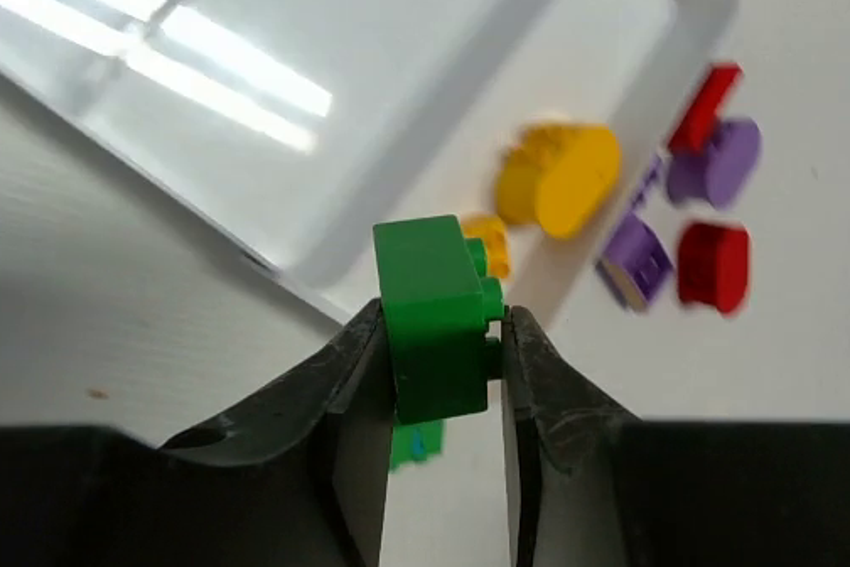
(1) The longer green lego at pixel x=441, y=296 is staying where it is; to get the yellow lego at pixel x=560, y=174 there, must it go farther from the camera or closer to it?
Solution: Closer
(2) Is the width of the yellow lego at pixel x=560, y=174 shorter than 2.5 cm? (Y/N)
Solution: N
(3) In the image, to move the longer green lego at pixel x=441, y=296 to the yellow lego at pixel x=560, y=174, is the direction down or up?
Solution: Up
(4) With the wrist camera held in place, toward which side should the yellow lego at pixel x=560, y=174 be moved to centre it horizontally in the image?
Solution: Left
(5) Quick check: is the longer green lego at pixel x=441, y=296 less than 5.6 cm wide? (Y/N)
Solution: Y
